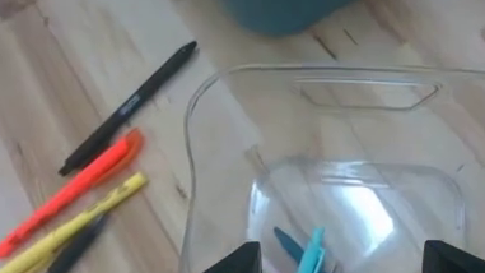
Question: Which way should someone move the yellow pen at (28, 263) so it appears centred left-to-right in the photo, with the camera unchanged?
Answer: right

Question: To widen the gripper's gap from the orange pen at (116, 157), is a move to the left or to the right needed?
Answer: right

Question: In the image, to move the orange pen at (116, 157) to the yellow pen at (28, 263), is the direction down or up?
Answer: down

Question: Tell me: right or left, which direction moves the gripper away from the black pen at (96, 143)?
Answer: right

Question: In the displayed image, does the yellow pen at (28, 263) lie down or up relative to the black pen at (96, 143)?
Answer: down

